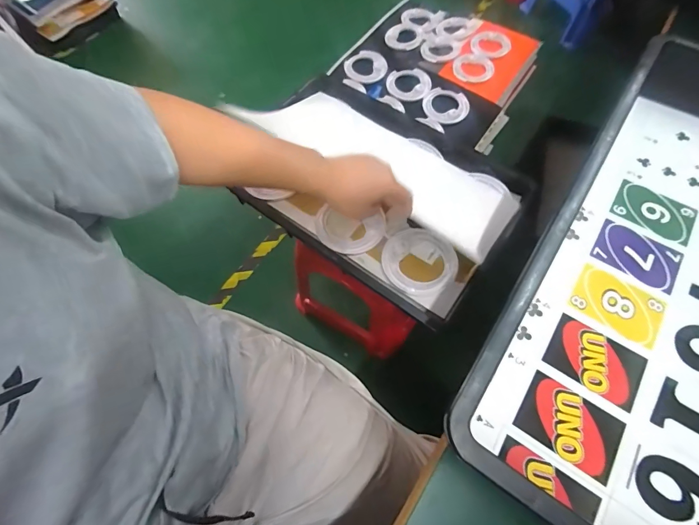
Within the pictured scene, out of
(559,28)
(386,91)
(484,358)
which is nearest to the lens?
(484,358)

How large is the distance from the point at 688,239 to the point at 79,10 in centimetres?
227.6

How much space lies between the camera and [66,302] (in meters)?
0.19

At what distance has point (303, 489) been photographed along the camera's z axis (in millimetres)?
449

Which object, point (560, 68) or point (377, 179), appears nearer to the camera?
point (377, 179)

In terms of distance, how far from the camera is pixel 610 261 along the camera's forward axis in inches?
14.96

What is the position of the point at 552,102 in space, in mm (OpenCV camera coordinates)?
(905, -714, 1586)

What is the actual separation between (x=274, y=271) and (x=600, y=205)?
953 mm

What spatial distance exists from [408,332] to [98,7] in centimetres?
198.5

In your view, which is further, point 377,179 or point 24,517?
point 377,179

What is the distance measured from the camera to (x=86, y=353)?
0.22m

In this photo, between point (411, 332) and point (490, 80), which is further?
point (490, 80)

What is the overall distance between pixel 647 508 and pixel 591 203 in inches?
11.38

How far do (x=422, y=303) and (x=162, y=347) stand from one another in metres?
0.42

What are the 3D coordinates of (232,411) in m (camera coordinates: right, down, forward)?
(-0.145, 0.183, 0.439)

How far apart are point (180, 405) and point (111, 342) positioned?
13.8 cm

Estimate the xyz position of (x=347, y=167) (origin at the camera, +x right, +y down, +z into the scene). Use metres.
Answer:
(-0.003, -0.116, 0.435)

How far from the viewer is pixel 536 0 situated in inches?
65.25

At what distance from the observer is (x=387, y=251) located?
65.9 cm

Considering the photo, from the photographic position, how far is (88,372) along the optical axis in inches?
8.69

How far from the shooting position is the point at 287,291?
1154mm

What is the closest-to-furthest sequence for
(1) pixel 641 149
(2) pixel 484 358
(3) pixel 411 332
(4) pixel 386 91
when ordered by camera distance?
1. (2) pixel 484 358
2. (1) pixel 641 149
3. (3) pixel 411 332
4. (4) pixel 386 91

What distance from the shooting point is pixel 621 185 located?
0.42 meters
